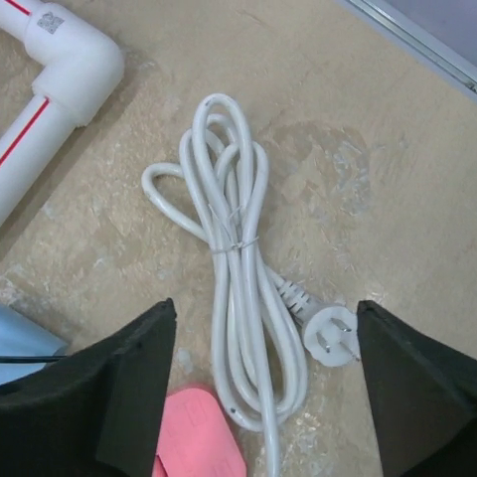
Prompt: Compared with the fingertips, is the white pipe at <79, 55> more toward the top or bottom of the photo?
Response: top

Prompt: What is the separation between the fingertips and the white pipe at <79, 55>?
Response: 17.9 cm

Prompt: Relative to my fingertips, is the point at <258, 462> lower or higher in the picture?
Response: lower

